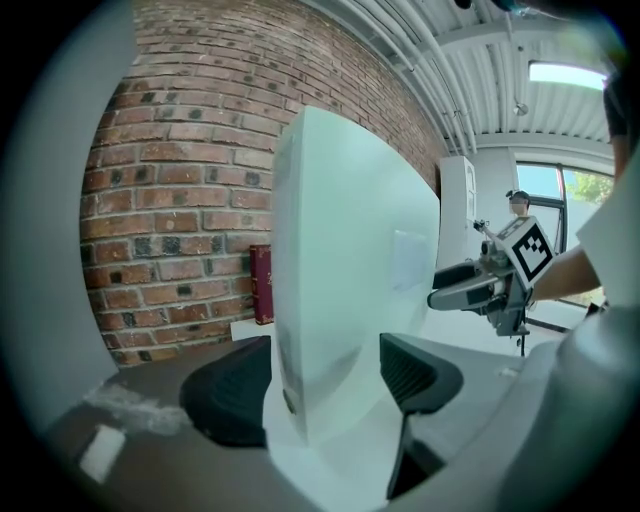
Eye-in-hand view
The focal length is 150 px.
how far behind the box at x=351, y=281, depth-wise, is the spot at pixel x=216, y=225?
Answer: Around 256 mm
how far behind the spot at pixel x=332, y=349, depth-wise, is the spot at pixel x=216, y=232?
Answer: Around 260 mm
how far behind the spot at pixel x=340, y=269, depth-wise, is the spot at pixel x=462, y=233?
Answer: Around 1036 mm
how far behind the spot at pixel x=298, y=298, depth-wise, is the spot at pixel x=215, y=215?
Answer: Around 264 mm
